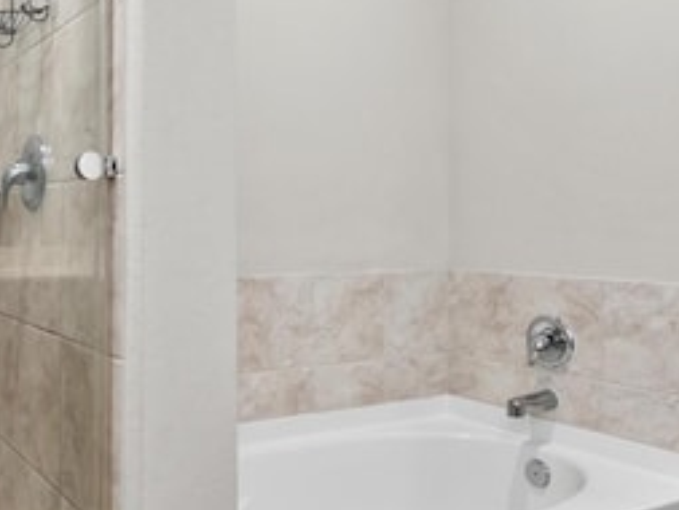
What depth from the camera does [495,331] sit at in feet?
9.00

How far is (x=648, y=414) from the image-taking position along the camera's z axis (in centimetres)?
233

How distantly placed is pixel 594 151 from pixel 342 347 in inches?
36.9

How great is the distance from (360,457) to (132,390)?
1454 mm

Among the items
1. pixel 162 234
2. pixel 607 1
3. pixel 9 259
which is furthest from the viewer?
pixel 607 1

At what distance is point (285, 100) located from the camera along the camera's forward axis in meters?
2.50

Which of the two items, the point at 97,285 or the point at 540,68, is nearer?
the point at 97,285

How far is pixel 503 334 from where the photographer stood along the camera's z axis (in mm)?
2716

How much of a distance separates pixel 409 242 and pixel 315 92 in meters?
0.61

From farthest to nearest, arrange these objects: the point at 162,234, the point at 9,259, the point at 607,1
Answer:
the point at 607,1 > the point at 9,259 > the point at 162,234

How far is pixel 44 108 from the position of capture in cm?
141

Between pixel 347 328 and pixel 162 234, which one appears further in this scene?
pixel 347 328

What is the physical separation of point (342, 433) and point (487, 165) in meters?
0.99

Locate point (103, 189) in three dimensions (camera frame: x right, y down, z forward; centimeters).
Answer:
(-38, -10, 123)

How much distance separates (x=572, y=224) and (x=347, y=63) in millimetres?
841

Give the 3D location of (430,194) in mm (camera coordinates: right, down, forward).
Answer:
(292, -213, 2865)

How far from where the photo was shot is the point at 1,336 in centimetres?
158

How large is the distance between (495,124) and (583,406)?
912mm

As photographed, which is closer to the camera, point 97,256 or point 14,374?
point 97,256

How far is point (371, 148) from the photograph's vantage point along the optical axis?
2.71 m

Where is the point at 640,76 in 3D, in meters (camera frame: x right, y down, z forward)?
(0.79, -0.49, 2.35)

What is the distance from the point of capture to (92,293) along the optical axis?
128 cm

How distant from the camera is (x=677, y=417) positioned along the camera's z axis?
2265mm
